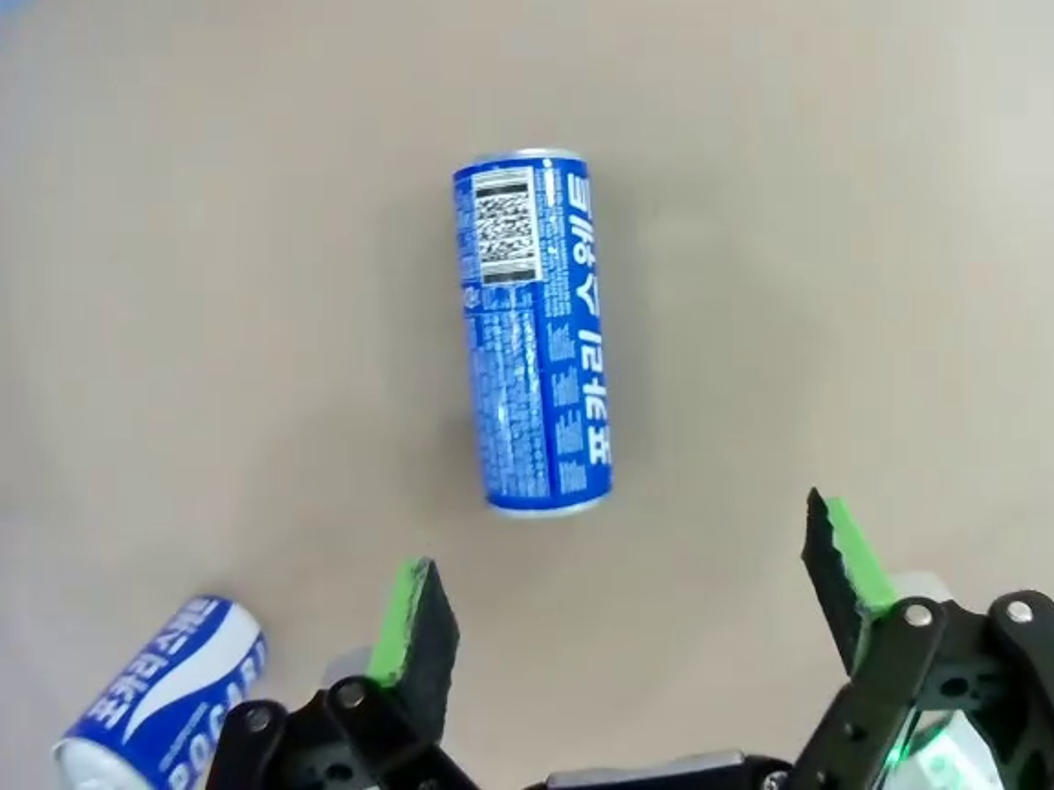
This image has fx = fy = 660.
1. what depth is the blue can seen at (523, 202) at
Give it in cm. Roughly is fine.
23 centimetres
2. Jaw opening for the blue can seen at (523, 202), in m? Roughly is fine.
0.05 metres
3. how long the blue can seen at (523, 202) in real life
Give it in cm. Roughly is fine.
13 centimetres
